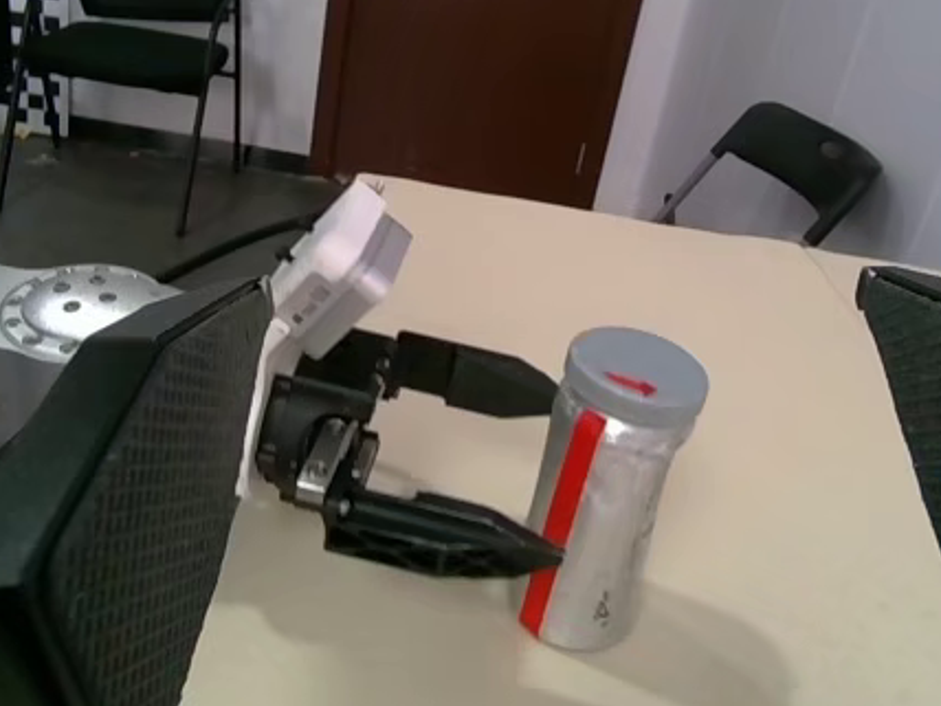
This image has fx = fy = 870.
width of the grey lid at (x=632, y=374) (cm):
5
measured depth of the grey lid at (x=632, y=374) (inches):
12
